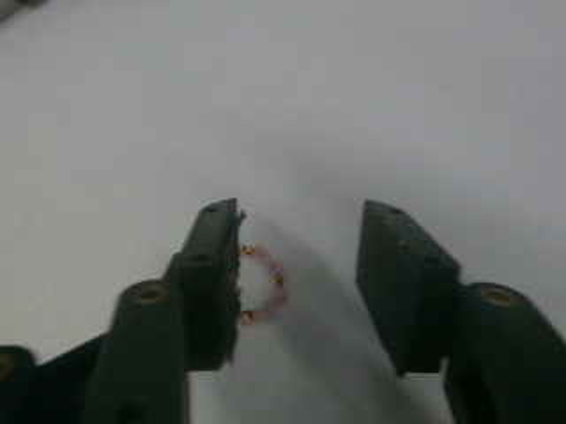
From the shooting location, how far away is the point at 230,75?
0.564ft

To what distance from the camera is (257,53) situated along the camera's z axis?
0.177 m

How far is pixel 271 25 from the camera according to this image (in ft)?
0.610

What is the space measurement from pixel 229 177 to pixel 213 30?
8.8 centimetres

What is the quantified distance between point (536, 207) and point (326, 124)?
0.256 feet

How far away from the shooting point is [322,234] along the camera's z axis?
0.432ft

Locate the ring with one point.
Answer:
[266,285]

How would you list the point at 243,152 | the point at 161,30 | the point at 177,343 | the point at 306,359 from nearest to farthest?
the point at 177,343 → the point at 306,359 → the point at 243,152 → the point at 161,30

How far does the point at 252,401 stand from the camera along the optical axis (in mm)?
108

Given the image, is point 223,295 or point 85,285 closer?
point 223,295

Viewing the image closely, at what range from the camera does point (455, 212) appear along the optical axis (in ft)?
0.434

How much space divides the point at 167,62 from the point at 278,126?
0.226 ft

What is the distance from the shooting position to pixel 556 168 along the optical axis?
0.137 meters

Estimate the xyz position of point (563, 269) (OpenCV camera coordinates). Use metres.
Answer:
(0.085, 0.017, 0.121)

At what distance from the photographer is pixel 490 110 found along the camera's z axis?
0.497ft

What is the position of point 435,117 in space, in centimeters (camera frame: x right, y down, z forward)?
(5.9, -3.7, 15.2)

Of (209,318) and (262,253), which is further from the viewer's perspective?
(262,253)

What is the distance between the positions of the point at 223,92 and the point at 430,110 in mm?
86
